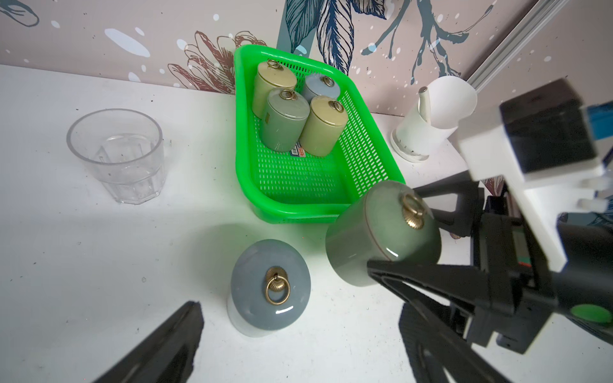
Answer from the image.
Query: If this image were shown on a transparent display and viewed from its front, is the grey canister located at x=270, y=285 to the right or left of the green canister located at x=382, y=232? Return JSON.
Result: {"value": "left"}
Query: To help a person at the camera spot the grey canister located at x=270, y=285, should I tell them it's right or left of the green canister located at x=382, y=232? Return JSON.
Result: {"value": "left"}
